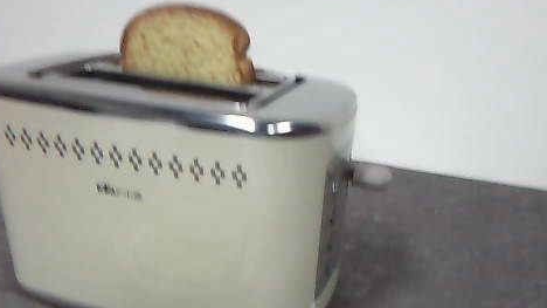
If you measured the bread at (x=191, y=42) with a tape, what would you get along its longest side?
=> Around 8.1 cm
